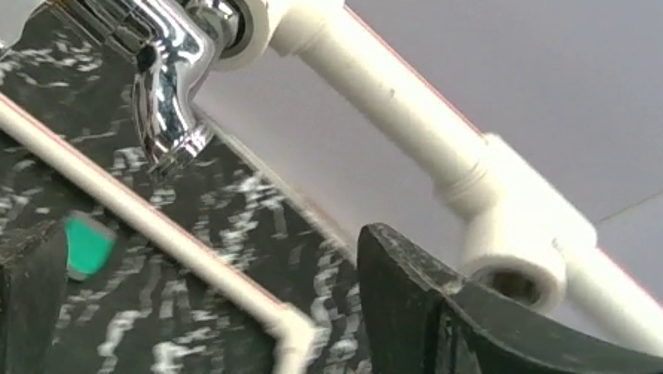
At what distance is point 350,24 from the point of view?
0.229m

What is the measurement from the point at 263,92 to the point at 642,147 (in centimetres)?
40.8

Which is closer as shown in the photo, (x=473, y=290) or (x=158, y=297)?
(x=473, y=290)

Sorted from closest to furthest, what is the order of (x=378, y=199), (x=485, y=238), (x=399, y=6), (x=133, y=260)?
(x=485, y=238)
(x=133, y=260)
(x=399, y=6)
(x=378, y=199)

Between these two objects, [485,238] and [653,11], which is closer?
[485,238]

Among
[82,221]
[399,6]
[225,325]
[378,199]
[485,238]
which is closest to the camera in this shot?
[485,238]

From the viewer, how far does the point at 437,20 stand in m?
0.675

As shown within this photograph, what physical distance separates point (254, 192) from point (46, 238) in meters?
0.641

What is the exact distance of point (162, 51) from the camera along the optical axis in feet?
0.538

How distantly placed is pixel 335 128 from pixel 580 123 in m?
0.262

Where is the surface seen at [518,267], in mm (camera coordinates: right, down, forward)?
(65, 29, 242)

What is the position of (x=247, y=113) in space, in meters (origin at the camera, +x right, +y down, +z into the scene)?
(-0.105, -0.091, 0.788)

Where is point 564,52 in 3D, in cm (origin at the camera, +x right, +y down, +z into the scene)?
(22.7, -13.4, 66.7)

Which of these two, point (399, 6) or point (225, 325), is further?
point (399, 6)

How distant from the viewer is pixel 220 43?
19.0 centimetres

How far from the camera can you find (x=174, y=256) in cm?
62.4

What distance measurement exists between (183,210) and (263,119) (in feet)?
0.583

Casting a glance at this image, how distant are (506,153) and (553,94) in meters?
0.471

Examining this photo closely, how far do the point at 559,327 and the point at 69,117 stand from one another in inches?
24.02

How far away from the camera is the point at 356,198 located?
0.832m

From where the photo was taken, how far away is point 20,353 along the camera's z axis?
11.2 cm

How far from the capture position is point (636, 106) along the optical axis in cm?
67.8

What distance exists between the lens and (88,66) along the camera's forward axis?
0.671m
